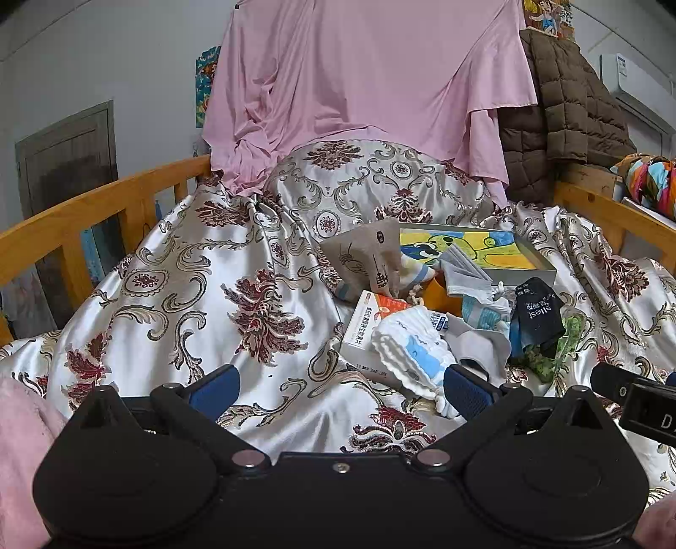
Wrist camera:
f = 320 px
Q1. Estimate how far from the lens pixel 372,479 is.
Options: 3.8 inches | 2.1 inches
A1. 2.1 inches

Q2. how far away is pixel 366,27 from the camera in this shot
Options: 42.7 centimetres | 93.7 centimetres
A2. 93.7 centimetres

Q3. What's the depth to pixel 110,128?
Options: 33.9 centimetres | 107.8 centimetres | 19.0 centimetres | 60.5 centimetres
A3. 107.8 centimetres

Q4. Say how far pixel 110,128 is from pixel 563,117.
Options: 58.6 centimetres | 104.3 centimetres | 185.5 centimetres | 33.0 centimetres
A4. 185.5 centimetres

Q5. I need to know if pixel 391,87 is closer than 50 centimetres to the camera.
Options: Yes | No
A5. No

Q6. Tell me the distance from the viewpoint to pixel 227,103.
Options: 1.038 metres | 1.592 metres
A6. 1.038 metres

